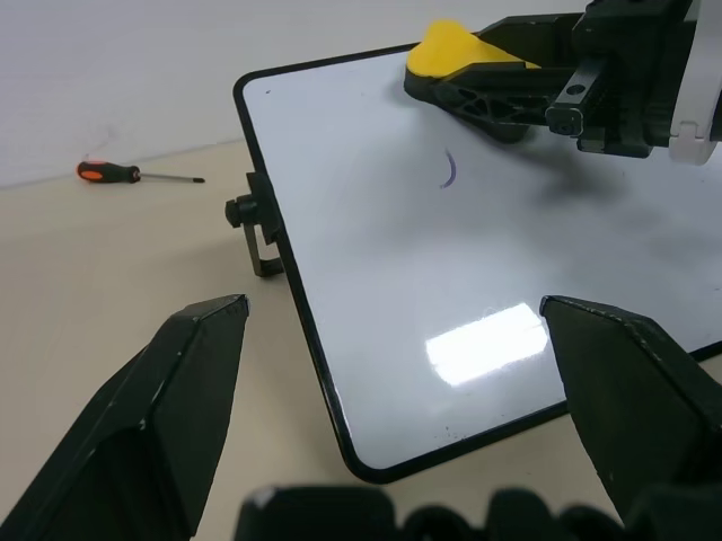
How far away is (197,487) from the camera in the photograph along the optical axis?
7.2cm

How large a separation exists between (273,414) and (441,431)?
8.7 centimetres

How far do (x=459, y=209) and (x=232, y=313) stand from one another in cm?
14.2

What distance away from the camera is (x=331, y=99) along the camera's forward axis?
22.4 cm

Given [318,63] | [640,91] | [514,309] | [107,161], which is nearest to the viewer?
[640,91]

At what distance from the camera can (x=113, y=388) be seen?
6.4 centimetres

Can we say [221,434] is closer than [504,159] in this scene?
Yes

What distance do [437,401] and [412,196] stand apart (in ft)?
0.307

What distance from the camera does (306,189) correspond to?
203mm

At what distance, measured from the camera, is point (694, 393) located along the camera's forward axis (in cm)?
6.1

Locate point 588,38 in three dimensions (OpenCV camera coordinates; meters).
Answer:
(0.086, -0.089, 0.162)

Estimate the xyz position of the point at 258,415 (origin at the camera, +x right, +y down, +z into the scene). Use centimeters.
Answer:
(-5.0, 6.9, 21.6)

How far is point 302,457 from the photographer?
19.5 cm

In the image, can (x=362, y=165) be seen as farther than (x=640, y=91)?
Yes

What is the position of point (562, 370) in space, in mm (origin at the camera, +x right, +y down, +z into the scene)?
(44, 21, 96)

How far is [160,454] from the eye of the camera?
0.202ft

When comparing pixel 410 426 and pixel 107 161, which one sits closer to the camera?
pixel 410 426

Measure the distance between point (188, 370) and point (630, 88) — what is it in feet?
0.586

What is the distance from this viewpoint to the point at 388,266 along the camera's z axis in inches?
7.61

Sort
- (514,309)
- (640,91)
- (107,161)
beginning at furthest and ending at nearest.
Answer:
1. (107,161)
2. (514,309)
3. (640,91)

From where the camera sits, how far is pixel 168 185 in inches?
17.71

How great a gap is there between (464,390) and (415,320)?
0.034 m

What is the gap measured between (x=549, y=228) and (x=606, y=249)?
2.9 cm
